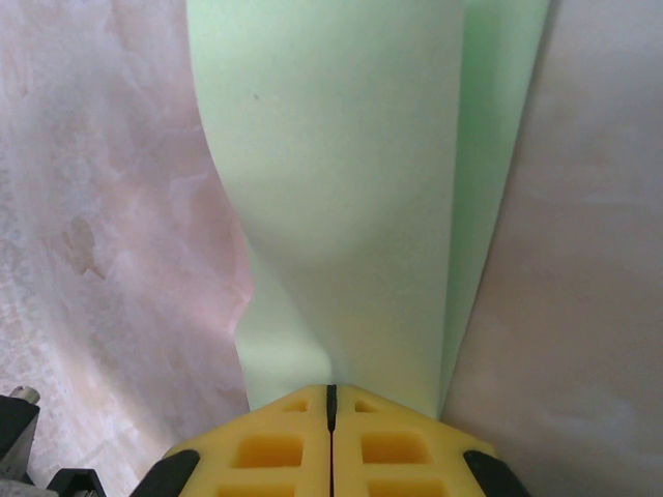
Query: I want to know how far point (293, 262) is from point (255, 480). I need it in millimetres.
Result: 48
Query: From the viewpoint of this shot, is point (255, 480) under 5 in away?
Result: yes
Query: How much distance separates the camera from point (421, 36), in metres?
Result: 0.065
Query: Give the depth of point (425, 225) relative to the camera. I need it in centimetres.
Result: 7.2
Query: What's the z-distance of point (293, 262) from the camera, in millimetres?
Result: 95
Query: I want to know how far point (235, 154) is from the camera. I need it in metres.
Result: 0.100
